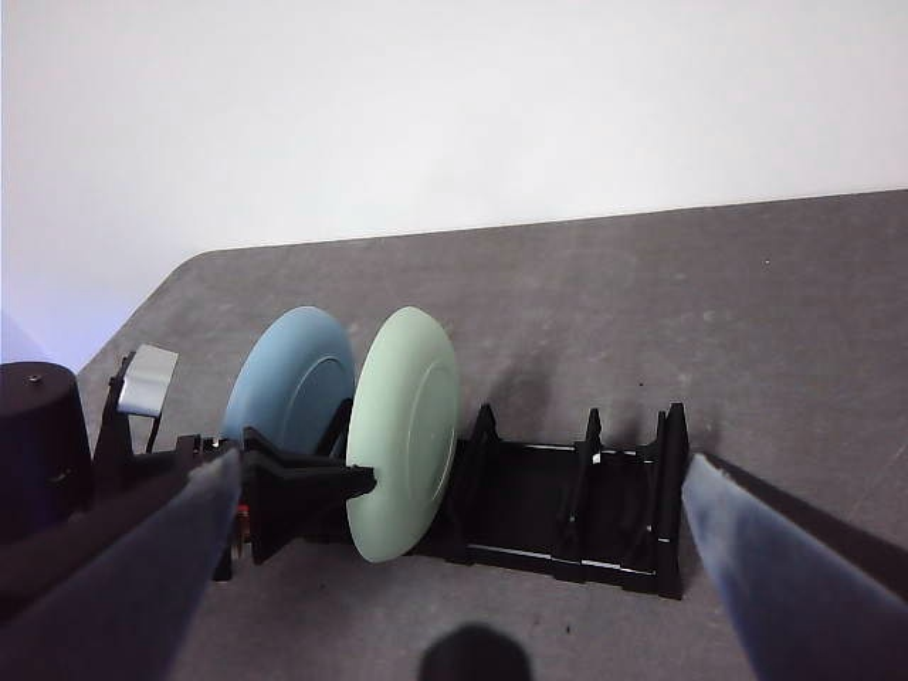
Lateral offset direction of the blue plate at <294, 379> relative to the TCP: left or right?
Left.
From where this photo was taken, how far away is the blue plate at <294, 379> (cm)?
50.2 cm.
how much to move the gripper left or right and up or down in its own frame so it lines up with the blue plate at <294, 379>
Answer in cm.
Left 13.3 cm / down 13.9 cm.
